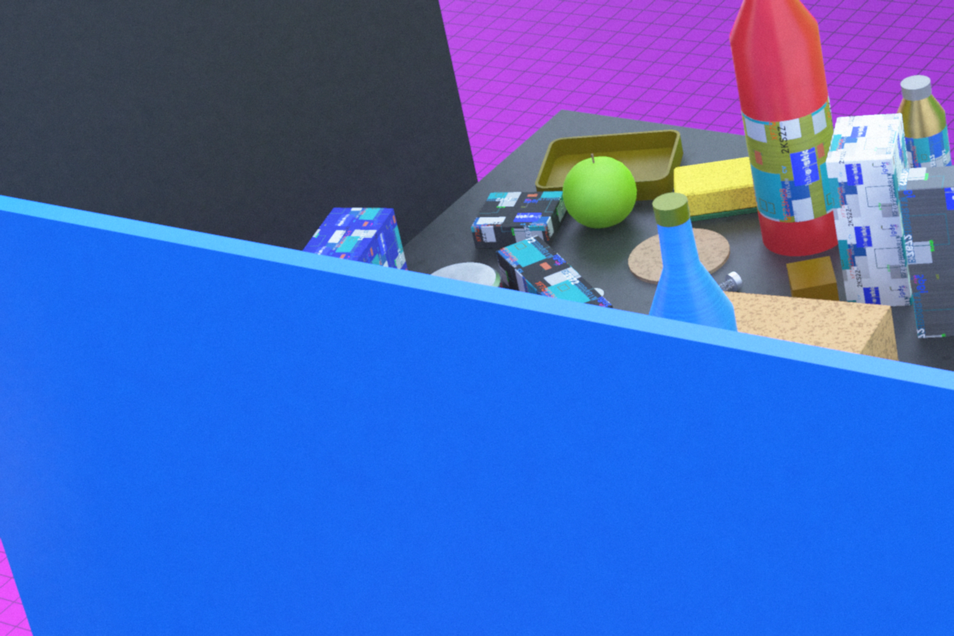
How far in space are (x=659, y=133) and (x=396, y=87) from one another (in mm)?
327

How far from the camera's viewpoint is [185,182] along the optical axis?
10.487ft

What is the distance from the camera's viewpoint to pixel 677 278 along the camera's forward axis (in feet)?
8.64

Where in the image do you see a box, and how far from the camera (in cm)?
(519, 218), 321.3 cm

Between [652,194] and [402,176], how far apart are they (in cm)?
37.6

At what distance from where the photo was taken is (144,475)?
265.9 centimetres

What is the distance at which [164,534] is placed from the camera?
268.8cm

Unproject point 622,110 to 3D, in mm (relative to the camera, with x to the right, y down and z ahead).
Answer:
(252, -359, 5291)

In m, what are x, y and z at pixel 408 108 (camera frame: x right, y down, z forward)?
(-0.078, -0.239, 3.493)

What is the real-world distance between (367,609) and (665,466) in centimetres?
40.6

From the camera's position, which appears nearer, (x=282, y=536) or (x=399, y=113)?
(x=282, y=536)

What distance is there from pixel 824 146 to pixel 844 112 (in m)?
2.11

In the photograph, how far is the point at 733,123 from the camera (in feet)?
16.97

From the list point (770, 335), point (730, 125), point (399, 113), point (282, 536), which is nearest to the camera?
point (282, 536)

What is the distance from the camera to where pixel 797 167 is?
3.04m

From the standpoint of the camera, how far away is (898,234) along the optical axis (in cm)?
292.9

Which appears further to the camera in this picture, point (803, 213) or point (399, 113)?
point (399, 113)

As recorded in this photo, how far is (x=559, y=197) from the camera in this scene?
3.23m
